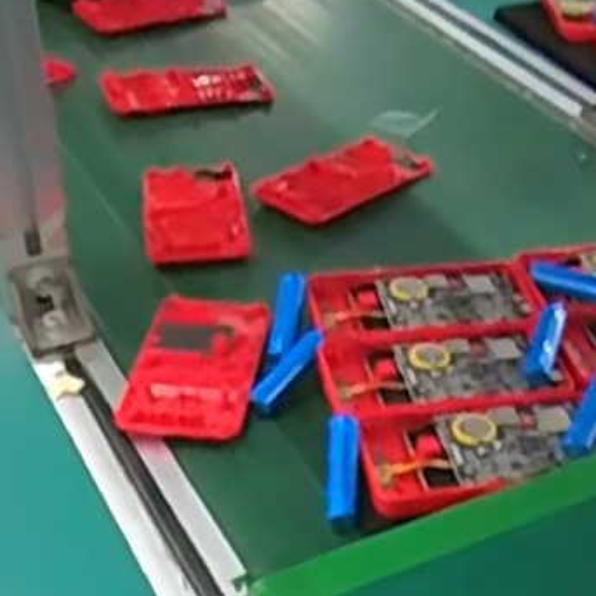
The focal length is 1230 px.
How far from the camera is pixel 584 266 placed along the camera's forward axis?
684mm

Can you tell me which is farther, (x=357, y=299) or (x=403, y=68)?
(x=403, y=68)

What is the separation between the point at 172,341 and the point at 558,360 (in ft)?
0.668

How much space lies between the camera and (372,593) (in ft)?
1.259

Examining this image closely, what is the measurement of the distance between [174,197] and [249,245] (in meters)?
0.068

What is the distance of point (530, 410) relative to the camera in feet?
1.927

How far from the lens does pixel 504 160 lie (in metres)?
0.820

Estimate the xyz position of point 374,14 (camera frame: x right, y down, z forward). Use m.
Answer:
(0.064, -0.232, 1.029)

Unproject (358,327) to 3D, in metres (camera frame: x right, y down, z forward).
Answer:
(0.032, 0.016, 0.650)

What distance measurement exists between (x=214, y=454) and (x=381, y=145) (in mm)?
307

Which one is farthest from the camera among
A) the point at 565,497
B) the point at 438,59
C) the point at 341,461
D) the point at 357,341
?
the point at 438,59

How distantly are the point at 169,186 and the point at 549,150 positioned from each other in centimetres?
25.8

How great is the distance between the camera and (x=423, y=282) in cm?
67.6

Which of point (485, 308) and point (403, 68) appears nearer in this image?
point (485, 308)

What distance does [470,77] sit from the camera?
3.027ft

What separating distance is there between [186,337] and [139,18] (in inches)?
19.19

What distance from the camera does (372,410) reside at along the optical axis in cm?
58.8

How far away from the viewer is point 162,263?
29.66 inches

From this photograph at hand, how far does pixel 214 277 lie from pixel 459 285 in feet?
0.485

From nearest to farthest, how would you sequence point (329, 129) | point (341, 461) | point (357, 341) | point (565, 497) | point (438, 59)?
point (565, 497) < point (341, 461) < point (357, 341) < point (329, 129) < point (438, 59)

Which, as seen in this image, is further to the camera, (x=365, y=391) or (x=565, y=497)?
(x=365, y=391)

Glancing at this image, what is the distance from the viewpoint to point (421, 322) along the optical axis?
0.651 meters

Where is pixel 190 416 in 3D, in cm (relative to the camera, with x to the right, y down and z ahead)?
(-5.3, 5.8, 60.9)
